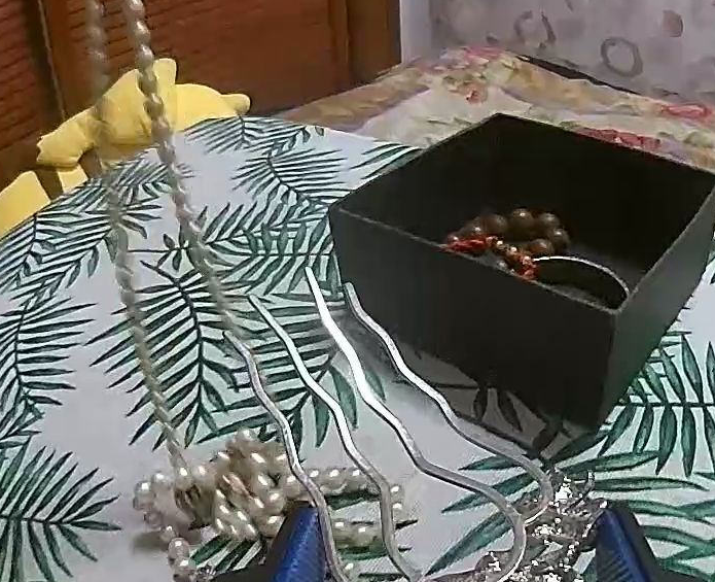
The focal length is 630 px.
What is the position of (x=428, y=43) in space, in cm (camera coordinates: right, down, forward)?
(25.2, -98.6, 238.2)

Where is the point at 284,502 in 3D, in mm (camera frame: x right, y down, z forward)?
(-25, 68, 199)

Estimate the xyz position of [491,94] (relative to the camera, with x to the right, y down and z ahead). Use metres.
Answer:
(0.281, -0.437, 1.331)

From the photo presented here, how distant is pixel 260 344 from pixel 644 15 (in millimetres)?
2004

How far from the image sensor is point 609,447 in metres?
0.21

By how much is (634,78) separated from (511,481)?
207.2 centimetres

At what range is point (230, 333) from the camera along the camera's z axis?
290 mm

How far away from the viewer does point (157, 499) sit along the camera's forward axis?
20.8cm

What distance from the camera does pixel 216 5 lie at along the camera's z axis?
1124 millimetres

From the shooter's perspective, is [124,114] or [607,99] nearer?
[124,114]

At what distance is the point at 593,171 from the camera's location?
0.966 feet

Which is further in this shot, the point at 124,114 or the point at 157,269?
the point at 124,114

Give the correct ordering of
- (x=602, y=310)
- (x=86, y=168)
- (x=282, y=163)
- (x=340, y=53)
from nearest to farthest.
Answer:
1. (x=602, y=310)
2. (x=282, y=163)
3. (x=86, y=168)
4. (x=340, y=53)

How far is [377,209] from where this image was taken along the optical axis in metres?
0.28

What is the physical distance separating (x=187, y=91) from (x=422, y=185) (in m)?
0.61

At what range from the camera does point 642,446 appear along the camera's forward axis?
207 mm

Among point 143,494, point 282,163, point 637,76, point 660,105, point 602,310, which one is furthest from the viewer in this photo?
point 637,76

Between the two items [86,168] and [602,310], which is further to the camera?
[86,168]

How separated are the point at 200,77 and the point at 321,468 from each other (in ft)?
3.57

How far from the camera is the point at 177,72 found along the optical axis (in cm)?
111.3

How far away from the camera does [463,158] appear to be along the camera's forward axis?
0.31 metres

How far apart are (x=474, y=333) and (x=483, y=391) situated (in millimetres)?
26

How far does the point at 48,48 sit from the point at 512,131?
0.88 m
